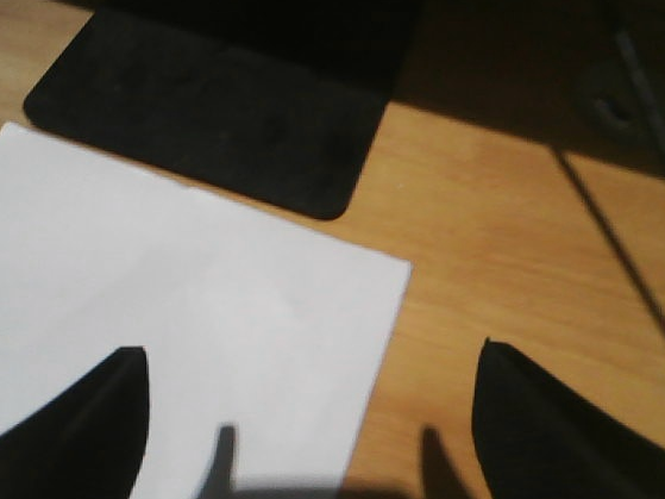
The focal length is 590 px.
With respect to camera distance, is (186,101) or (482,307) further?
(186,101)

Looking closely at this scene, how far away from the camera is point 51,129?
0.287m

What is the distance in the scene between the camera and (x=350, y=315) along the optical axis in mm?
249

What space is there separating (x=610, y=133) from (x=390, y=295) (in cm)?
14.7

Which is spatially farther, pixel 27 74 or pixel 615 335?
pixel 27 74

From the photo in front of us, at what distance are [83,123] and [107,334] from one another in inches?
4.51

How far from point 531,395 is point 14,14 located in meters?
0.360

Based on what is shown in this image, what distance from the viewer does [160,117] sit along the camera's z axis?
0.293m

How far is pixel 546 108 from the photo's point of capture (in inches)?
12.31

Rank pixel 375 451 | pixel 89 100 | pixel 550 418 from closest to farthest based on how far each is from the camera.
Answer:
pixel 550 418 → pixel 375 451 → pixel 89 100

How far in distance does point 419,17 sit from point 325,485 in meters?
0.264

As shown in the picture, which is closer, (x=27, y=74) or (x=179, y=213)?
(x=179, y=213)

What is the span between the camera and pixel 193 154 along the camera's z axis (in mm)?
281

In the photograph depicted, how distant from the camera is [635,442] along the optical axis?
83 mm

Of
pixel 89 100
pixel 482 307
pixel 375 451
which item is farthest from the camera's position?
pixel 89 100

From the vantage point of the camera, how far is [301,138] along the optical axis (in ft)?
0.955

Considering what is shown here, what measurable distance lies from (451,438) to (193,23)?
255mm

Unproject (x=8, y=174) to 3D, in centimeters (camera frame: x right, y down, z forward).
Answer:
(-15.3, -3.6, 27.5)

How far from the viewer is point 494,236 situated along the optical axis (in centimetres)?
27.3

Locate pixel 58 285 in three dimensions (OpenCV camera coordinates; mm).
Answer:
(-115, 15, 244)

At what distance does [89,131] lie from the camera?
28.6 cm

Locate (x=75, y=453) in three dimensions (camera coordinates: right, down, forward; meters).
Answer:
(-0.036, 0.029, 0.082)

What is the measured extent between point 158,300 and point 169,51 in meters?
0.147
